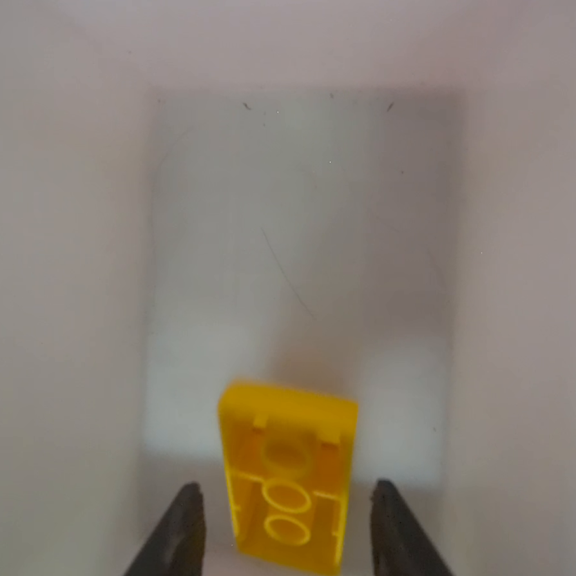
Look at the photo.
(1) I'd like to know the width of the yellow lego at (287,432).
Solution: roughly 32 mm
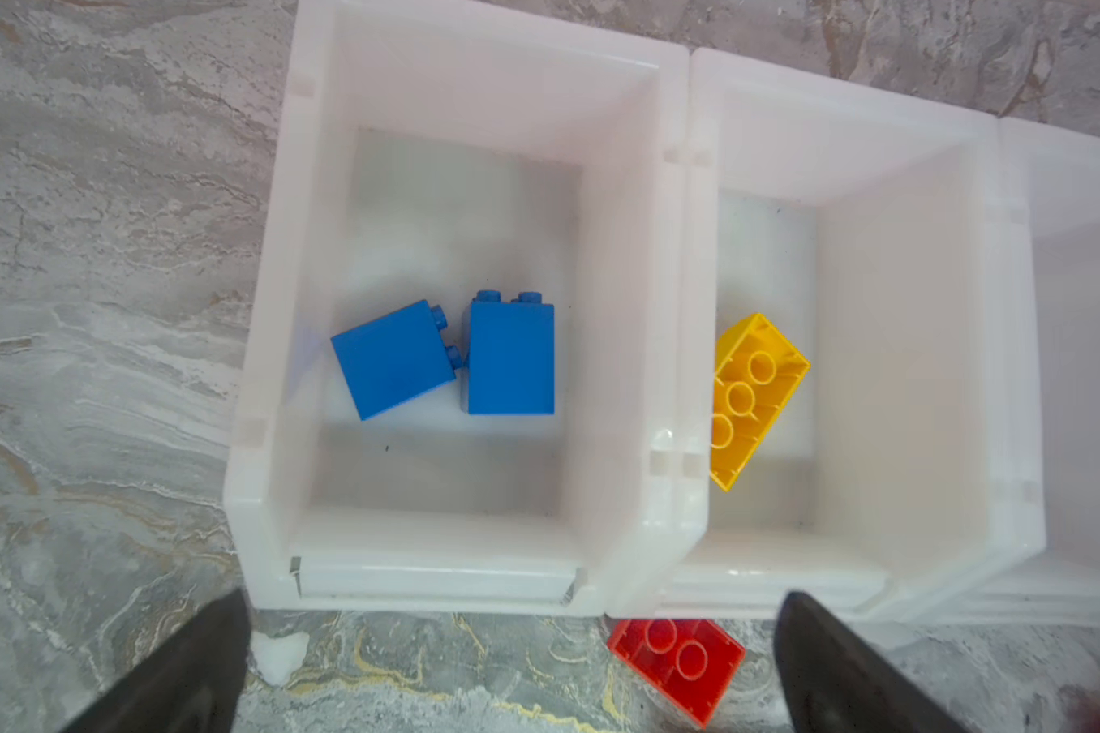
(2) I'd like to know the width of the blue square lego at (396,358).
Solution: roughly 38 mm
